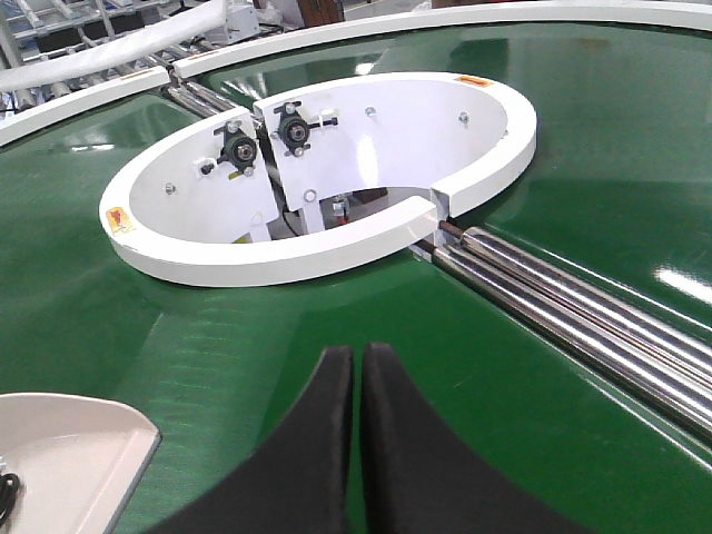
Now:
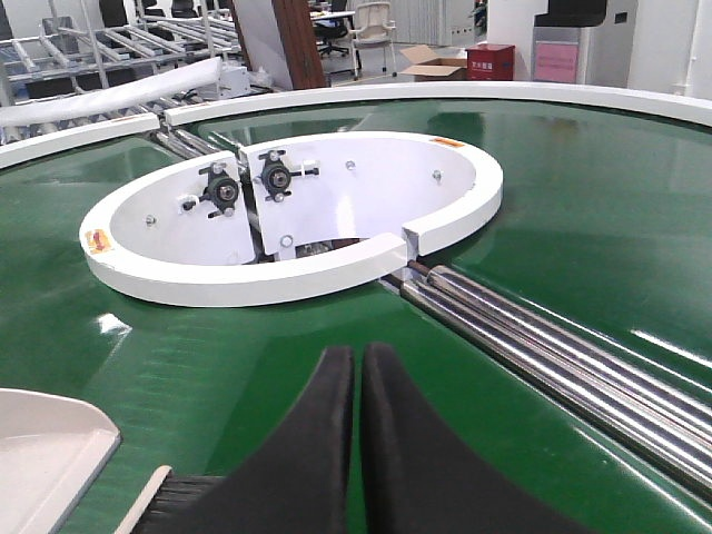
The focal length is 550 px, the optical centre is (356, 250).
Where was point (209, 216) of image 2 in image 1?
[229, 177]
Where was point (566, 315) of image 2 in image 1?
[614, 278]
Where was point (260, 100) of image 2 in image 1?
[271, 42]
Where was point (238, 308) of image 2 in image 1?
[266, 287]
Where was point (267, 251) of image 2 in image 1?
[291, 208]
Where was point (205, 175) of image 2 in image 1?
[220, 135]
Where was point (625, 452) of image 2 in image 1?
[685, 436]
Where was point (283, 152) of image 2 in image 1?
[298, 104]
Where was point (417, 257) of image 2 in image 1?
[448, 218]
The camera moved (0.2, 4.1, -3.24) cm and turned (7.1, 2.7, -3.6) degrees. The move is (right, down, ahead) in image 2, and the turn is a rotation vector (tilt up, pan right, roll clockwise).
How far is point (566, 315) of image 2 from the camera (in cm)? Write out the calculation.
In image 1: (614, 278)
Lens distortion: small
Corrected for the turn = (614, 278) rotated by (-7.1, -2.7, 3.6) degrees = (582, 361)
Parallax in y = 361 - 315 = 46 px
Pixels from centre = 361 - 250 = 111 px
Depth = (focal length * move down - pixels from centre * move ahead) / parallax = (550 * 4.1 - 111 * (-3.24)) / 46 = (2255 - (-359.64)) / 46 = 2614.64 / 46 = 56.8 cm
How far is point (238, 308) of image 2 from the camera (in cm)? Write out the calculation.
In image 1: (266, 287)
Lens distortion: small
Corrected for the turn = (266, 287) rotated by (-7.1, -2.7, 3.6) degrees = (233, 350)
Parallax in y = 350 - 308 = 42 px
Pixels from centre = 350 - 250 = 100 px
Depth = (focal length * move down - pixels from centre * move ahead) / parallax = (550 * 4.1 - 100 * (-3.24)) / 42 = (2255 - (-324)) / 42 = 2579 / 42 = 61.4 cm
